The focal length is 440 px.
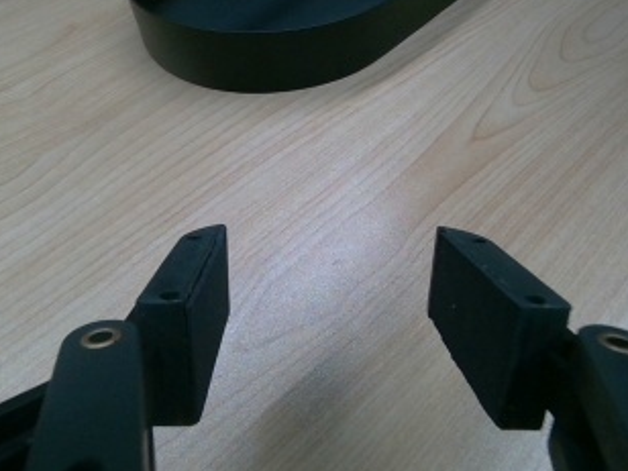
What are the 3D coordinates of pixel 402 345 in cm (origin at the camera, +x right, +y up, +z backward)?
(2.7, -3.3, -13.7)

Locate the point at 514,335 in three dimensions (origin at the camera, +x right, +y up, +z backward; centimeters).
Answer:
(3.1, -1.6, -7.1)

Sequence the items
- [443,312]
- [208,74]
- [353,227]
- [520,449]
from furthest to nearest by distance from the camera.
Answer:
[208,74], [353,227], [520,449], [443,312]

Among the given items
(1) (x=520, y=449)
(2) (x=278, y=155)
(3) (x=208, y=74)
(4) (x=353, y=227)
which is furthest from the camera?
(3) (x=208, y=74)

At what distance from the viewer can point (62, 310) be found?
0.144 metres

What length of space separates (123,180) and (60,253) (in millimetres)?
39

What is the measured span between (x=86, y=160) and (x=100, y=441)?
0.544 feet

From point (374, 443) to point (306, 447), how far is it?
1.8 centimetres

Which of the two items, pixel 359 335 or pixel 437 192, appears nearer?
pixel 359 335

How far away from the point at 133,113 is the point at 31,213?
65mm

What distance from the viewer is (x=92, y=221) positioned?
0.166m

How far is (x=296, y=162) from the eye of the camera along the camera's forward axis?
182 mm

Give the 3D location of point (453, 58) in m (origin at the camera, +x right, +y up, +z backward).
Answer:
(0.068, 0.087, -0.222)

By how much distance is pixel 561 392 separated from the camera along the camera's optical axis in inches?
2.72

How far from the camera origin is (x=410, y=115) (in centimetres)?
19.8

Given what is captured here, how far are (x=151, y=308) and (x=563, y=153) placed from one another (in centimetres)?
17.4

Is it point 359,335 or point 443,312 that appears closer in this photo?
point 443,312

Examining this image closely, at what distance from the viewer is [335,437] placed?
12.2 cm

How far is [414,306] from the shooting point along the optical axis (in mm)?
144

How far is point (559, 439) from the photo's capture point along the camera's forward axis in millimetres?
68

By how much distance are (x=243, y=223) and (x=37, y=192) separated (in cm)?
8.9

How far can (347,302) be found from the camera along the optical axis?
0.476 ft
